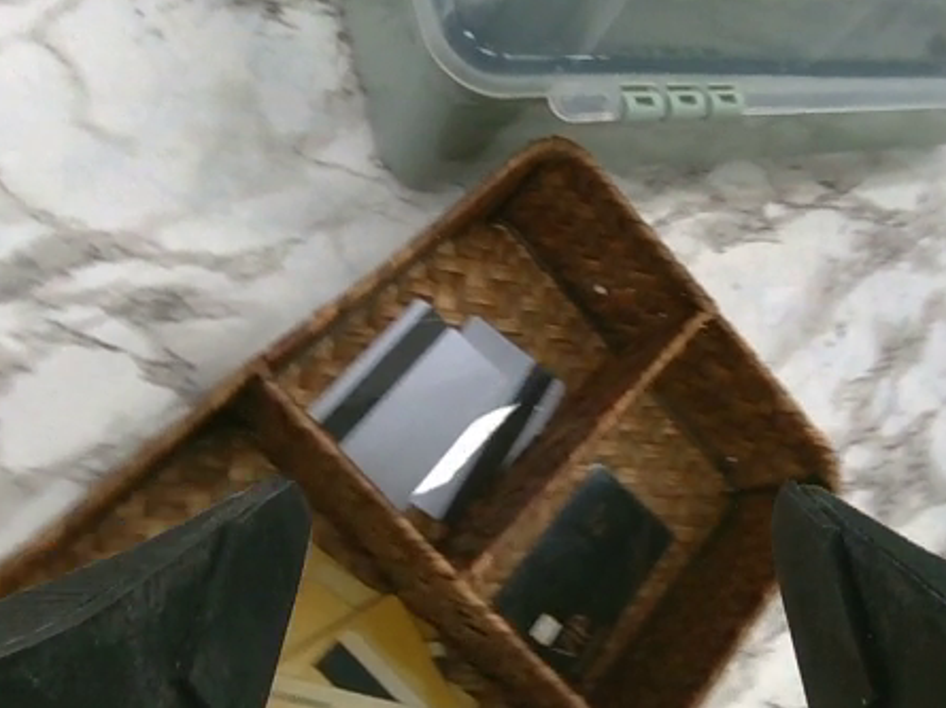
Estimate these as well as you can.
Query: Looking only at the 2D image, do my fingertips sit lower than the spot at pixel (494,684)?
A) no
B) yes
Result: A)
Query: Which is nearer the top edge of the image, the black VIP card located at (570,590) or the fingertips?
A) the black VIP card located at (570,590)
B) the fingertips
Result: B)
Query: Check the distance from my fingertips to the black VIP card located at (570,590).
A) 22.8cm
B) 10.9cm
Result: A)
